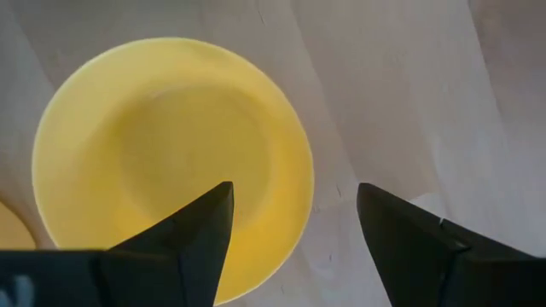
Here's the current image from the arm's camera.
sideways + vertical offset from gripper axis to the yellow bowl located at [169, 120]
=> Move the gripper 6.4 cm left and 2.0 cm up.
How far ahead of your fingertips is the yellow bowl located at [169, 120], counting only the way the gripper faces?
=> 4.5 cm along the approach axis.
